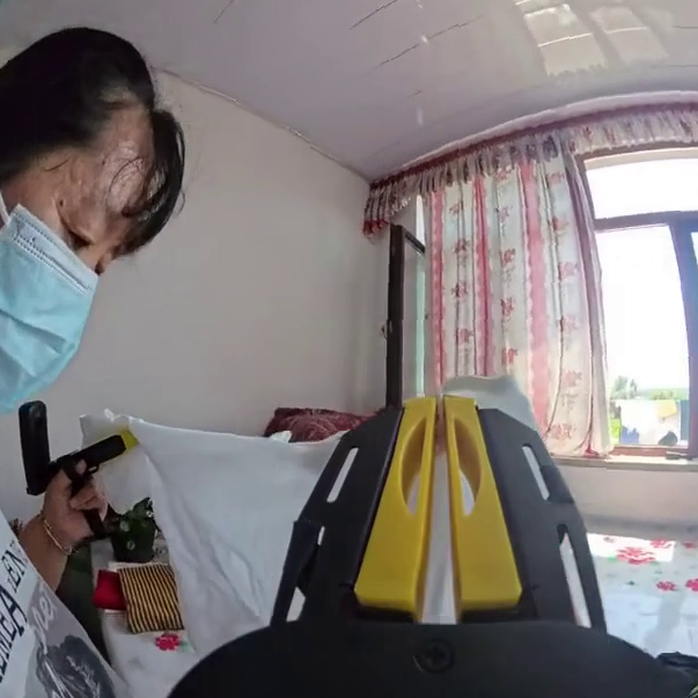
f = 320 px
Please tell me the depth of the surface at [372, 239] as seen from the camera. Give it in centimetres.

Around 298.6 centimetres.

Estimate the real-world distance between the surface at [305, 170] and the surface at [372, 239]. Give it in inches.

About 33.9 inches, straight-line.

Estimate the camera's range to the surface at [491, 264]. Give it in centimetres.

About 209.9 centimetres from the camera.

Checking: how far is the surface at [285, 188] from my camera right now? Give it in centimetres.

Depth: 240.8 centimetres.

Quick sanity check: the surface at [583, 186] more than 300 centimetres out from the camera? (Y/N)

N

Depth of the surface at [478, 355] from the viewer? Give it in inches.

82.0 inches or so.

